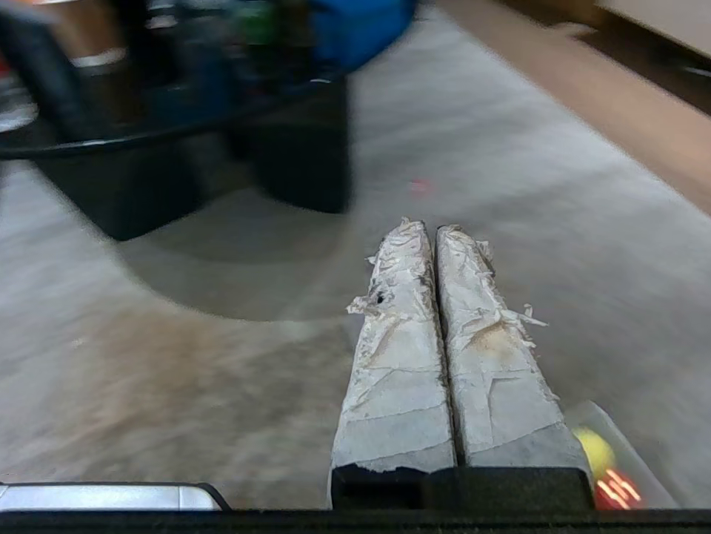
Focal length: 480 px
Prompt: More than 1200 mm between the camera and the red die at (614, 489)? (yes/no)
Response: No

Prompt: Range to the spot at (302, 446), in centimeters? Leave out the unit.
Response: 75.8

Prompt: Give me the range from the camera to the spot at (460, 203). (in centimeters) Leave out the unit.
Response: 109.8

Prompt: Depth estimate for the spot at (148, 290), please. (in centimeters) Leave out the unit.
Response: 102.7

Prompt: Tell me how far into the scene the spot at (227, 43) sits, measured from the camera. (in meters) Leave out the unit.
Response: 0.762

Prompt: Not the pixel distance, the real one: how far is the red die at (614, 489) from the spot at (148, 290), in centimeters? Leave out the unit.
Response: 91.5

